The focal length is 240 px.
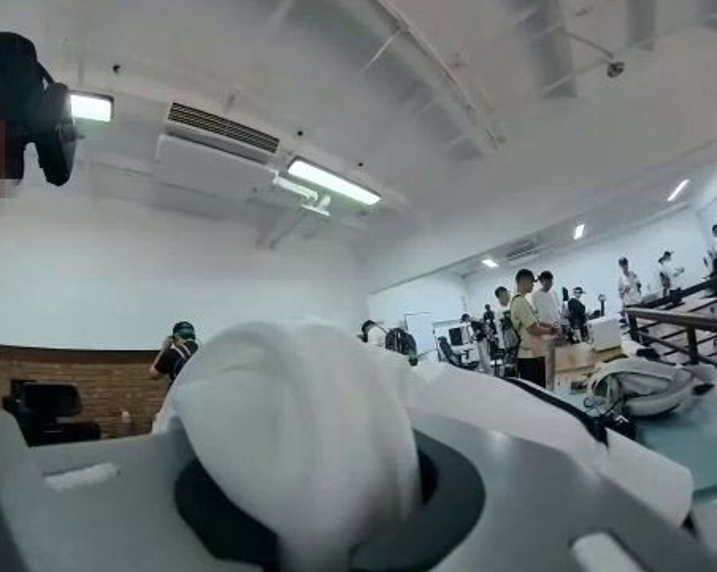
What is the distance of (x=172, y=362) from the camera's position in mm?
1517

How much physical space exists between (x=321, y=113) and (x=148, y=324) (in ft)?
9.180

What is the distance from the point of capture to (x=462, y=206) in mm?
3098

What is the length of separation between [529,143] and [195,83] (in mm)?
3615

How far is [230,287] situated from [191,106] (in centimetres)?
205.1

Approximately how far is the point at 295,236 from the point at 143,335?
2.454m

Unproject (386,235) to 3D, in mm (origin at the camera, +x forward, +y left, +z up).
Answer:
(3972, -469, 851)

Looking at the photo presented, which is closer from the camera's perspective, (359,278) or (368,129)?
(368,129)

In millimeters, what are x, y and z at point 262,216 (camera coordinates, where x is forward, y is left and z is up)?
(3180, 1357, 998)

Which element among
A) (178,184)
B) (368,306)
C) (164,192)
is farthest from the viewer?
(368,306)

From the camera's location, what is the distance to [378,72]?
167.9 centimetres

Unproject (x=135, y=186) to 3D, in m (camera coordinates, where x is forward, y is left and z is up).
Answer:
(1.940, 2.476, 1.129)

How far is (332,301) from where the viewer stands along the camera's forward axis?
147.25 inches

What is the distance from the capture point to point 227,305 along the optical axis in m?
2.649

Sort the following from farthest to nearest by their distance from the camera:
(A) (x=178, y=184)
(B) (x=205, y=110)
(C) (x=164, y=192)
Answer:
(C) (x=164, y=192) → (A) (x=178, y=184) → (B) (x=205, y=110)

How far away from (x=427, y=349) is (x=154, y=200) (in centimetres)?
528.6

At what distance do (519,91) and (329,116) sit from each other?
2101 mm

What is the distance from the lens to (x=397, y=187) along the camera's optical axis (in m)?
3.296

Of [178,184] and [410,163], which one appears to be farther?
[410,163]

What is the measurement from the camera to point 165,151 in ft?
4.326

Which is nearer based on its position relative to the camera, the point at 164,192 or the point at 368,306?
the point at 164,192

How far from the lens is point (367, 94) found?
1.883m

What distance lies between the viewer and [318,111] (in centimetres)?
196.9
